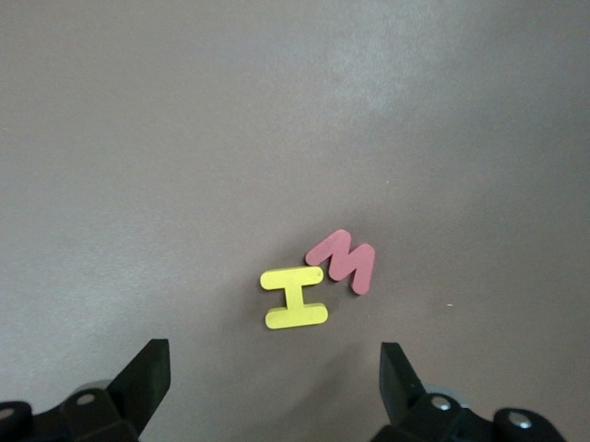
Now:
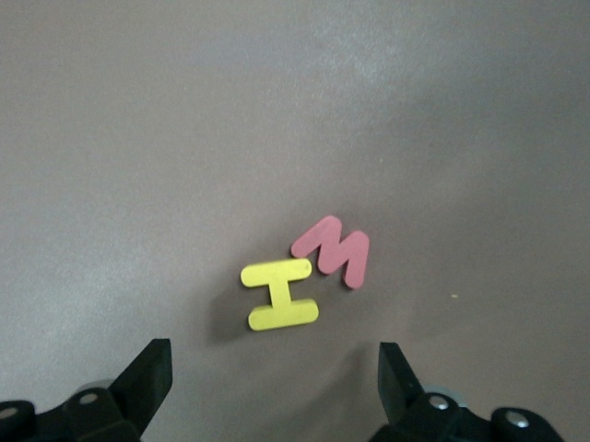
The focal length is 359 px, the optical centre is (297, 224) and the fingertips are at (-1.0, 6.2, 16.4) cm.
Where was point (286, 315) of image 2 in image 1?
[299, 316]
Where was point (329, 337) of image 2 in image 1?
[336, 337]
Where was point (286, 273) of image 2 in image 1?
[300, 278]
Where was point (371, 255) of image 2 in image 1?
[377, 265]
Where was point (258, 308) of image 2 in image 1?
[274, 309]
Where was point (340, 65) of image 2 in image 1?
[354, 98]
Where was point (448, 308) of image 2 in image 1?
[444, 316]
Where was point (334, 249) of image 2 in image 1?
[343, 258]
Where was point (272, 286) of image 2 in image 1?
[287, 290]
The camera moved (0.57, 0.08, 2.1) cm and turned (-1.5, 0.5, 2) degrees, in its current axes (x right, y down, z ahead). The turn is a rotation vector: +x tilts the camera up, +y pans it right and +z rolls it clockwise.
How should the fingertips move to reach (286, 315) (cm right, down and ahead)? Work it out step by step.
In image 1: (299, 316)
Lens distortion: small
Corrected for the turn = (299, 316) rotated by (1.5, -0.5, -2) degrees = (299, 306)
Parallax in x = 299 - 286 = 13 px
Pixels from centre = 299 - 297 = 2 px
Depth = (focal length * move right - pixels from centre * move ahead) / parallax = (359 * 0.57 - 2 * 2.1) / 13 = (204.63 - 4.2) / 13 = 200.43 / 13 = 15.4 cm
Right of the camera = (x - centre x) * depth / focal length = (286 - 297) * 15.4 / 359 = -0.5 cm
Down from the camera = (y - centre y) * depth / focal length = (315 - 224) * 15.4 / 359 = 3.9 cm
From the fingertips = (right, down, depth) - fingertips = (-0.5, 3.9, 15.4) - (-1.0, 6.2, 16.4) = (0.5, -2.3, -1.0) cm
If I closed now, would that point be between the fingertips? no
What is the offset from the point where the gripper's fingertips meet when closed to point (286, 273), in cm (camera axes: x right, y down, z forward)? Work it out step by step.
In image 1: (300, 278)
Lens distortion: small
Corrected for the turn = (300, 278) rotated by (1.5, -0.5, -2) degrees = (299, 268)
Parallax in x = 299 - 286 = 13 px
Pixels from centre = 299 - 297 = 2 px
Depth = (focal length * move right - pixels from centre * move ahead) / parallax = (359 * 0.57 - 2 * 2.1) / 13 = (204.63 - 4.2) / 13 = 200.43 / 13 = 15.4 cm
Right of the camera = (x - centre x) * depth / focal length = (286 - 297) * 15.4 / 359 = -0.5 cm
Down from the camera = (y - centre y) * depth / focal length = (273 - 224) * 15.4 / 359 = 2.1 cm
From the fingertips = (right, down, depth) - fingertips = (-0.5, 2.1, 15.4) - (-1.0, 6.2, 16.4) = (0.5, -4.1, -1.0) cm
If I closed now, would that point be between the fingertips? no
